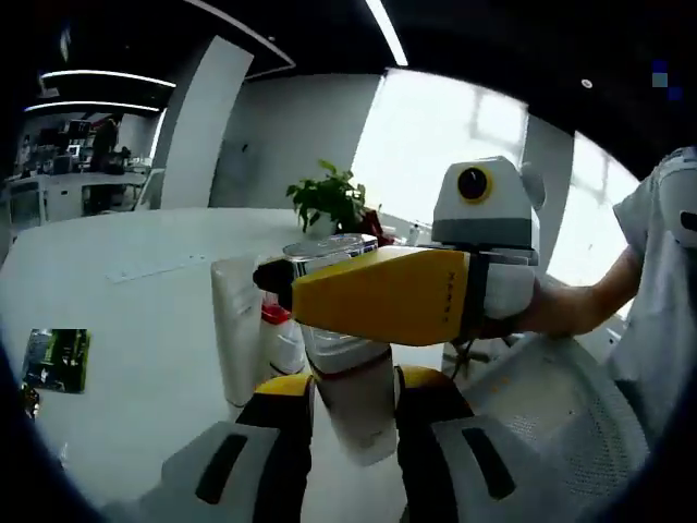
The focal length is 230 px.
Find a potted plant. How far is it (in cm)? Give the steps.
Position in the image: (330, 206)
Edges: (303, 225), (350, 184)
Apparent span = √((350 - 303)² + (225 - 184)²) = 62 px
Physical span ≈ 27.3 cm
Distance from the camera = focal length · physical span / apparent span = 230 · 27.3 / 62 = 101.3 cm
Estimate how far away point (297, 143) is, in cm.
252.4
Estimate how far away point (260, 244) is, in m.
0.731
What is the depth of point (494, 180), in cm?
12.4
